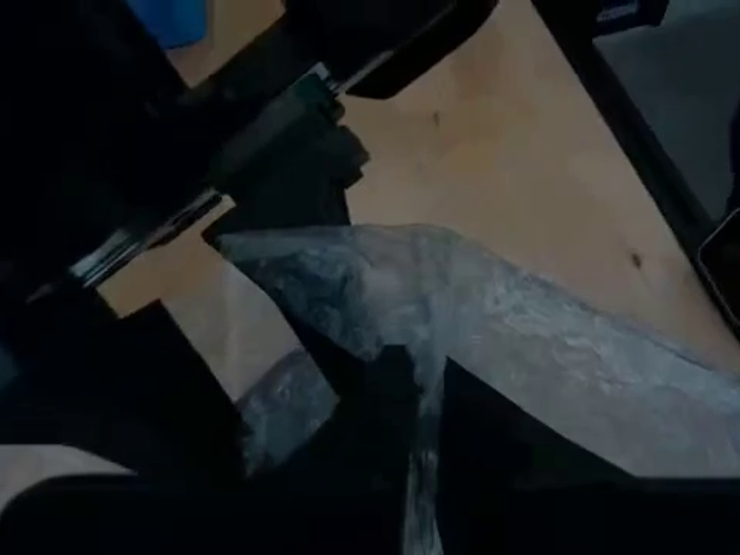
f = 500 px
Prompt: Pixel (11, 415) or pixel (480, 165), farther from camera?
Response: pixel (480, 165)

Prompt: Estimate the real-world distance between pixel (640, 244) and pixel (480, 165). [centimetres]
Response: 10.1 cm

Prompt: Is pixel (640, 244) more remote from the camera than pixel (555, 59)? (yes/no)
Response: no

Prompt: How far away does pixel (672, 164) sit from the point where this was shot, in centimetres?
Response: 28.6 cm

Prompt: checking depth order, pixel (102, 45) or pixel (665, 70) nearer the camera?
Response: pixel (102, 45)

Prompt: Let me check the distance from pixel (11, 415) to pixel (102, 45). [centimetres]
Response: 7.6 cm

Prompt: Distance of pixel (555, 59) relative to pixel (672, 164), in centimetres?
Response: 11.1 cm

